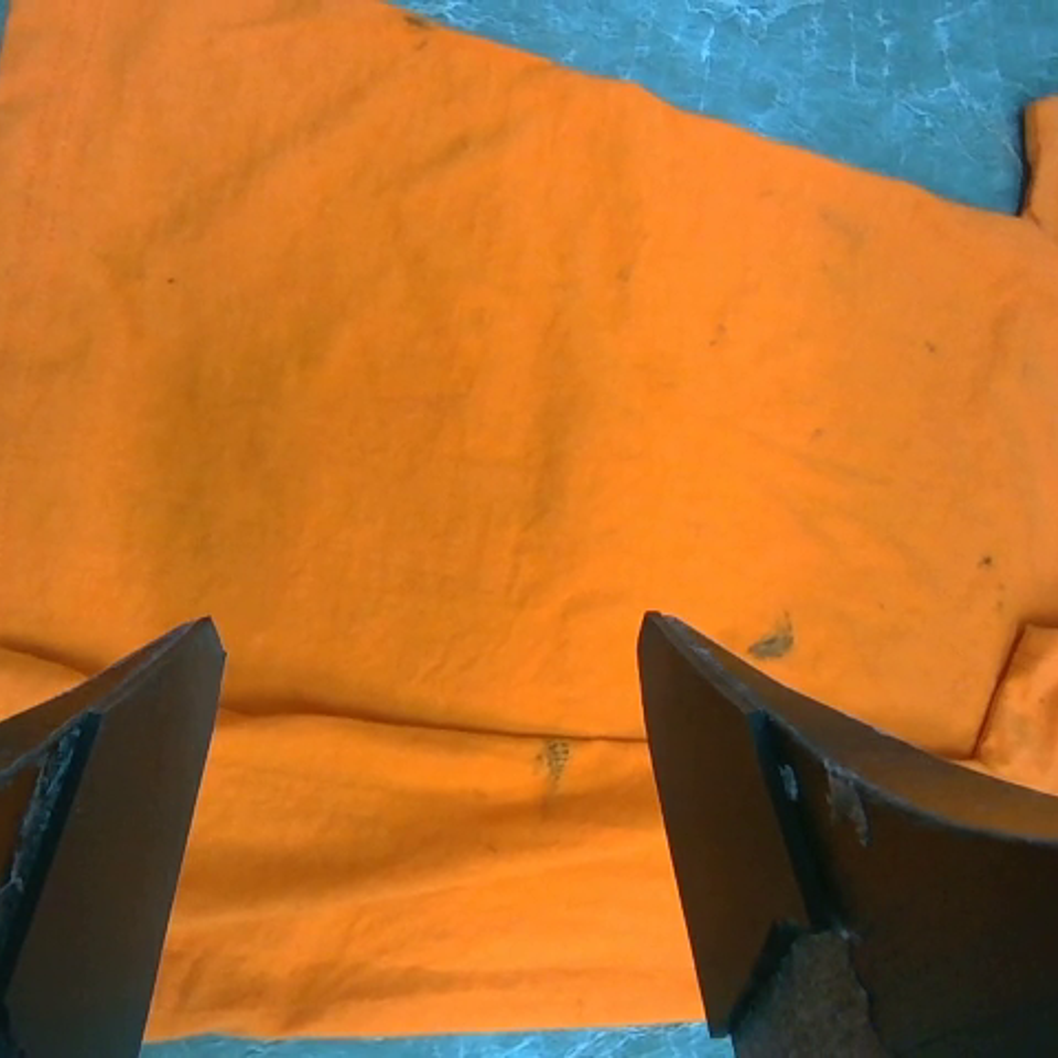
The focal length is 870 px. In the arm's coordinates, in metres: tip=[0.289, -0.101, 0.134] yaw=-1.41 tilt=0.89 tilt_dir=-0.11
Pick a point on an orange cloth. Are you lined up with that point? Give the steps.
Orange cloth: at (490, 397)
Where the gripper would land, going straight down: (310, 580)
Offset right in the picture ~ 0.058 m
Offset up in the picture ~ 0.056 m
Picture right, in the arm's axes = (cos(yaw), sin(yaw)) = (cos(-1.41), sin(-1.41)) = (0.160, -0.987)
Picture up, in the arm's axes = (-sin(yaw), cos(yaw)) = (0.987, 0.160)
Move = offset right * picture right + offset up * picture up = 0.058 * (0.160, -0.987) + 0.056 * (0.987, 0.160) = (0.065, -0.048) m
Goal = tip + move = (0.289, -0.101) + (0.065, -0.048) = (0.354, -0.149) m
Length of the move = sqrt(0.065**2 + (-0.048)**2) = 0.081 m
Lined up (within 0.02 m)? 0.081 >= 0.02, so no
